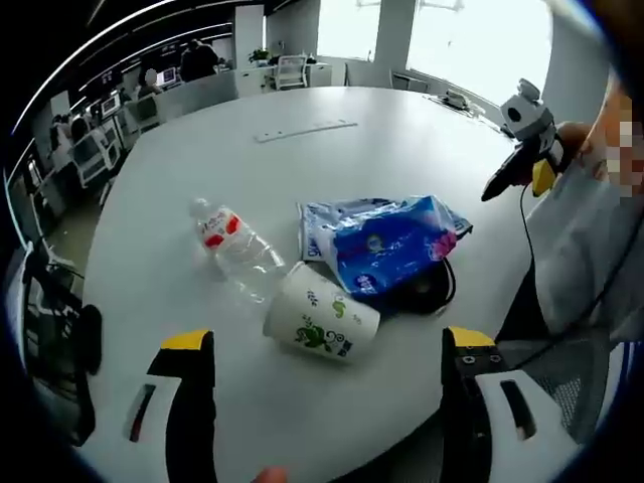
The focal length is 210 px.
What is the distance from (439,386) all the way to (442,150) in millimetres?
575

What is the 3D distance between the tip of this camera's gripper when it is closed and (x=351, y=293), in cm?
5.3

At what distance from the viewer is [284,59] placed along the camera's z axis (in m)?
2.255

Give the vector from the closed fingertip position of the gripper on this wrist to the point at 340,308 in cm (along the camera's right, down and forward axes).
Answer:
(1.2, 0.2, 3.2)

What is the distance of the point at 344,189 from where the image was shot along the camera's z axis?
340 mm

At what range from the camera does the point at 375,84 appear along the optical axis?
130.3 cm

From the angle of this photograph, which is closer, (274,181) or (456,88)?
(274,181)

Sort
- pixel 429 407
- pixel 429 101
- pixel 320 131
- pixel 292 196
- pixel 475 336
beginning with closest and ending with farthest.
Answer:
pixel 475 336, pixel 429 407, pixel 292 196, pixel 320 131, pixel 429 101

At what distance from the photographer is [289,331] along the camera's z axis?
0.149 meters

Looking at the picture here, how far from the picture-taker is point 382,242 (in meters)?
0.200

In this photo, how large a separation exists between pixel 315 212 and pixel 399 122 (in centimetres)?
56.9

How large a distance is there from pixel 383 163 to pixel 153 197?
1.576ft

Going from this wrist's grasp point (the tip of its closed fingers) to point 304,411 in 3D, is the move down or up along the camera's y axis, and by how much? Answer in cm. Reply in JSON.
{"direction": "down", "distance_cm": 10.3}

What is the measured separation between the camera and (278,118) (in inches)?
22.08

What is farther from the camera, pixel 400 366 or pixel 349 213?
pixel 349 213

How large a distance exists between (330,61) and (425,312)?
4382 mm

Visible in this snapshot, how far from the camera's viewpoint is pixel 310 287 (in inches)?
6.32

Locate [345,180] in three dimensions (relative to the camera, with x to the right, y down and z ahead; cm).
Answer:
(3.0, -10.1, 35.8)

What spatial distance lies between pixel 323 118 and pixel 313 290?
22.71 inches

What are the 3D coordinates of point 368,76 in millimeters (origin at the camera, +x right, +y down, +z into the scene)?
(314, -1252, 1273)

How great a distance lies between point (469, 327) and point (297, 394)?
20.4 cm

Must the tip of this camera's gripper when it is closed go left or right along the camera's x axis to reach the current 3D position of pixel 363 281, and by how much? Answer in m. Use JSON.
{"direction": "right", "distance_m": 0.034}

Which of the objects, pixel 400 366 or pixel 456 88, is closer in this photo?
pixel 400 366

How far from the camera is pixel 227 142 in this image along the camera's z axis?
0.451 metres

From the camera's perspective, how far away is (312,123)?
534 millimetres

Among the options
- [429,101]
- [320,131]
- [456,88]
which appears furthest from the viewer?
[456,88]

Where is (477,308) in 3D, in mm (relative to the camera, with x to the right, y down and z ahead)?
(191, 89, 213)
